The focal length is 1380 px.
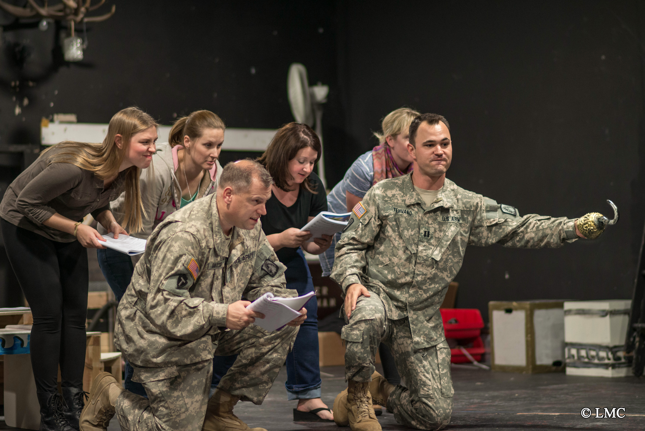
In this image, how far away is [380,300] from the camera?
5383mm

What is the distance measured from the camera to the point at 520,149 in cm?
1102

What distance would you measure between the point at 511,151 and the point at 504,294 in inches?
46.2

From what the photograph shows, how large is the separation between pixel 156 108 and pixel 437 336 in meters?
8.10

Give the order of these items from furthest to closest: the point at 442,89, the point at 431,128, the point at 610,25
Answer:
the point at 442,89, the point at 610,25, the point at 431,128

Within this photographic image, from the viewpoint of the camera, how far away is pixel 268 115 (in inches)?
563

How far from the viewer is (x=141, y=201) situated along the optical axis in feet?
18.6

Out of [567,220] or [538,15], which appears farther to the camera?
[538,15]

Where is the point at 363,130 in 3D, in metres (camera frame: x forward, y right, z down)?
(14.38, 0.43, -0.89)

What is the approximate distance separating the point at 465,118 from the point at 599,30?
95.0 inches

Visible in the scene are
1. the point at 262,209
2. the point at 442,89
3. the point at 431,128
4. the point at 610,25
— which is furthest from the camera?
the point at 442,89

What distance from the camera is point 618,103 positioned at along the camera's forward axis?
9.50 m

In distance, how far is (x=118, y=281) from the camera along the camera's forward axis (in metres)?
5.76

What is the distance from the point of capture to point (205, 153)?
18.7 feet

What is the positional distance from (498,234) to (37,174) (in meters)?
1.83

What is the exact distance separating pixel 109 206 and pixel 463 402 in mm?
2121

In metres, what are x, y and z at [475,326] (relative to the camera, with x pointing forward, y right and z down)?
(10.93, 1.21, 0.88)

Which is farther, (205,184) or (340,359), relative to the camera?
(340,359)

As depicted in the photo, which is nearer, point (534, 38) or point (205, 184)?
point (205, 184)

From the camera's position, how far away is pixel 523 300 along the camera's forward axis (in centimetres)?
1087

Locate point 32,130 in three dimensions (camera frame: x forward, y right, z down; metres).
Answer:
(12.27, -2.59, -0.76)

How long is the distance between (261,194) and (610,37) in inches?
222

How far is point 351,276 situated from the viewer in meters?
5.33
